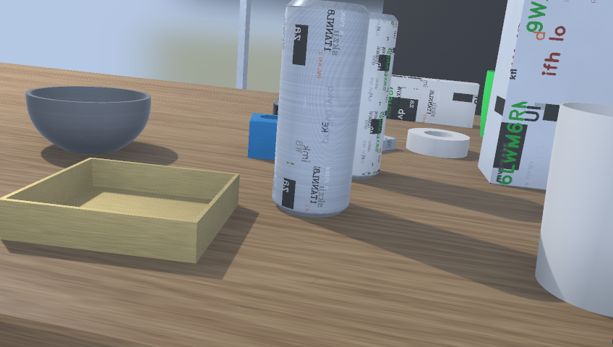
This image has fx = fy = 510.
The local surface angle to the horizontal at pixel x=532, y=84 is 90 deg.
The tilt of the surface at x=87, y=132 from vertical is 24 deg.
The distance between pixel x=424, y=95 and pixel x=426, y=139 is 9 inches.
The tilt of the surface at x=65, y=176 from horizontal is 89 deg.
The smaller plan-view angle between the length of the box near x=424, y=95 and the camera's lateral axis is 13 deg.
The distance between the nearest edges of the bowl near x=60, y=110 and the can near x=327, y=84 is 6 inches.
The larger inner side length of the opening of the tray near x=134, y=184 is 4 inches.
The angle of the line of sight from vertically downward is 74 deg.
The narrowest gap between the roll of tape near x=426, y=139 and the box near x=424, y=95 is 6 inches.
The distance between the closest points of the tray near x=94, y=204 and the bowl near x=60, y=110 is 3 inches.
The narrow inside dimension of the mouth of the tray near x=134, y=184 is 3 inches.
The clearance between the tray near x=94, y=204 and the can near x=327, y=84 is 1 inch.
